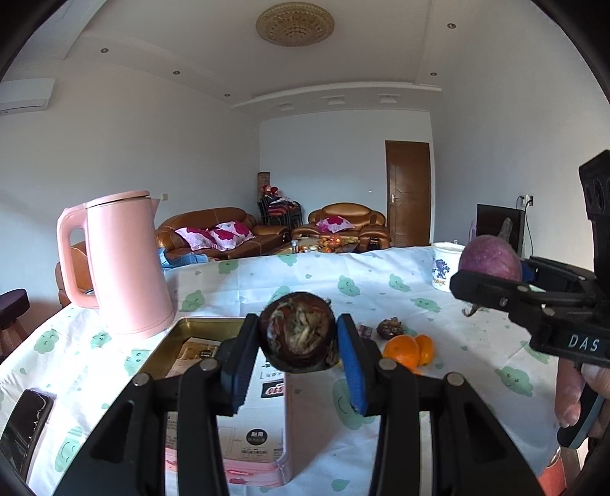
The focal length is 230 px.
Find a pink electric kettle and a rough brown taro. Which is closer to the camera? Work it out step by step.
Pink electric kettle: at (132, 300), depth ~ 29.0 cm
Rough brown taro: at (297, 326), depth ~ 10.3 cm
Comparison: 10.3 < 29.0
Closer: rough brown taro
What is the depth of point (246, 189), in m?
4.253
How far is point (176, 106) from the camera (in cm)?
237.9
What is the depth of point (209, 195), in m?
3.350
